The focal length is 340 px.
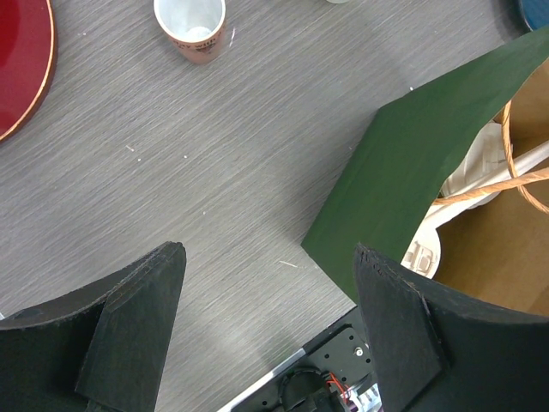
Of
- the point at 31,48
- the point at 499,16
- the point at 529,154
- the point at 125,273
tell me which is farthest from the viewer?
the point at 499,16

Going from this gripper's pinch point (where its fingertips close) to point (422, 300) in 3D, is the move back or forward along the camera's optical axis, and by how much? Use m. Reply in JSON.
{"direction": "back", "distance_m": 0.066}

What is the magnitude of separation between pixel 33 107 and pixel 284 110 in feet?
0.953

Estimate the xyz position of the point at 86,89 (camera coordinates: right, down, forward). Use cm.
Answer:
(-22.7, -14.2, 40.1)

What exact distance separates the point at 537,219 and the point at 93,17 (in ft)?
1.672

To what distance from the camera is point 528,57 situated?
18.1cm

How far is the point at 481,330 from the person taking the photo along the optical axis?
0.058m

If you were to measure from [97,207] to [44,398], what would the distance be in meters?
0.390

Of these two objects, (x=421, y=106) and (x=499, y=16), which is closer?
(x=421, y=106)

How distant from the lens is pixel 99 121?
405 mm

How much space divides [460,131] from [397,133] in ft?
0.378

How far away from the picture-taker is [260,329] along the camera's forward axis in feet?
1.429

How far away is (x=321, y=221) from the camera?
0.399 m

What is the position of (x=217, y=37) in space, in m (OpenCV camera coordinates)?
(-0.059, -0.173, 0.339)

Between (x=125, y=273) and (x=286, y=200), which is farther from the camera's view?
(x=286, y=200)

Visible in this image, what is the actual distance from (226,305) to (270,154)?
7.84 inches

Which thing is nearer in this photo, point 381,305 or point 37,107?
point 381,305

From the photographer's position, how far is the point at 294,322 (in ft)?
1.443

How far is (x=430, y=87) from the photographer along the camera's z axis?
291mm

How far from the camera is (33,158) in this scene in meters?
0.399

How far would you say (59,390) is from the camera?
0.065 m

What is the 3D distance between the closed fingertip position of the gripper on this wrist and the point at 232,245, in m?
0.284

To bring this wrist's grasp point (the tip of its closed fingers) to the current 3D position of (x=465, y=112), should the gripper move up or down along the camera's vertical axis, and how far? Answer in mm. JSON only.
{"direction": "up", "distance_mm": 76}

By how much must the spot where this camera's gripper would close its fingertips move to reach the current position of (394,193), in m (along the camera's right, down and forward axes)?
(0.083, -0.028, 0.078)

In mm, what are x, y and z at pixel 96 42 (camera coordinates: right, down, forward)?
(-215, -199, 400)

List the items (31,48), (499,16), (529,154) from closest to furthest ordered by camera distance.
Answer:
(529,154) → (31,48) → (499,16)

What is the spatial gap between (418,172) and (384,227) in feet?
0.130
